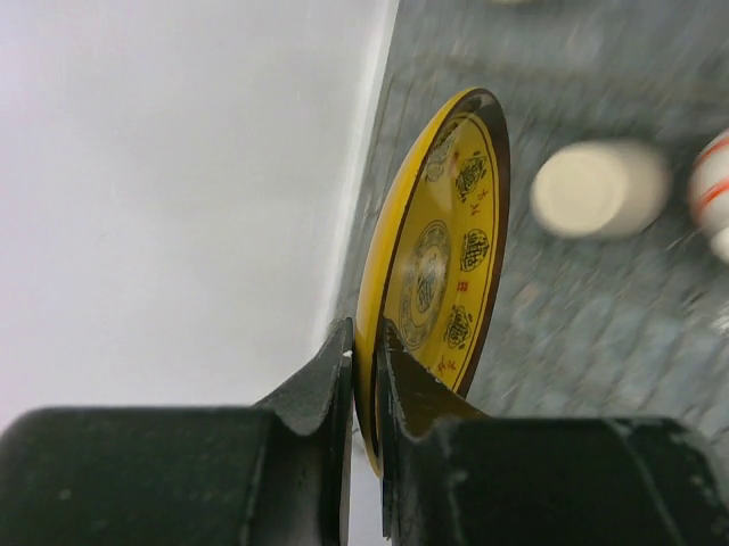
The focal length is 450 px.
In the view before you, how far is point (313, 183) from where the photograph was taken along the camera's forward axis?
0.59m

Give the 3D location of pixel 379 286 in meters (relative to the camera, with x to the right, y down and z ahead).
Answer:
(0.002, 0.003, 0.120)

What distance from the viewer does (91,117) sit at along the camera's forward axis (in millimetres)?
379

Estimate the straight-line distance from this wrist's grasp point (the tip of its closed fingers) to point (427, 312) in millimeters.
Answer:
68

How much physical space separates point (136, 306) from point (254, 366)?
7.97 inches

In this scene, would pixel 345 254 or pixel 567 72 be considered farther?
pixel 345 254

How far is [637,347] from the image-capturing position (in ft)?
1.37

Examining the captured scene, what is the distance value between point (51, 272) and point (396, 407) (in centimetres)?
43.2

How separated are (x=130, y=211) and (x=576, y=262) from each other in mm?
443

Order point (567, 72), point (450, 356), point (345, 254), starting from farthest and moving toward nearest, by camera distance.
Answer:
1. point (345, 254)
2. point (567, 72)
3. point (450, 356)

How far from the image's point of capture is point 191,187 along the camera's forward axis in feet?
1.53

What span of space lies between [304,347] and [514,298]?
339mm

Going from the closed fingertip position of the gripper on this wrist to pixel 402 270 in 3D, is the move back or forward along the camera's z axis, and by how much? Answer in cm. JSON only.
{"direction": "forward", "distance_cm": 2.7}

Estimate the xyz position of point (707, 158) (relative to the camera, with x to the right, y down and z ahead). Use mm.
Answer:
(241, -83, 315)

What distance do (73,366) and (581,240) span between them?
0.52 metres

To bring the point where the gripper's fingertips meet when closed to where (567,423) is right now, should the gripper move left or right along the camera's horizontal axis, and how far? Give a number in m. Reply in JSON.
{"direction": "right", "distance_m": 0.017}

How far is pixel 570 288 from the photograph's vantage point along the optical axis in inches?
17.81

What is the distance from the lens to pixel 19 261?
37.6 cm

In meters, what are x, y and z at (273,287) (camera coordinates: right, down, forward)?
(-0.131, 0.017, 0.601)

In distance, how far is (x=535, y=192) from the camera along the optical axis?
0.33m

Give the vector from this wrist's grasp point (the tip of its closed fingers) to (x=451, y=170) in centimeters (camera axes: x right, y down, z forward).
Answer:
(3.7, -6.4, 4.5)

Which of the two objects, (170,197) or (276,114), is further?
(276,114)

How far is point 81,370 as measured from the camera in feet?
1.47

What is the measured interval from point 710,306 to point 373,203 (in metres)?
0.39

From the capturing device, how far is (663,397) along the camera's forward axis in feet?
1.34

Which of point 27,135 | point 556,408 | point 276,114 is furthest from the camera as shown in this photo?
point 276,114
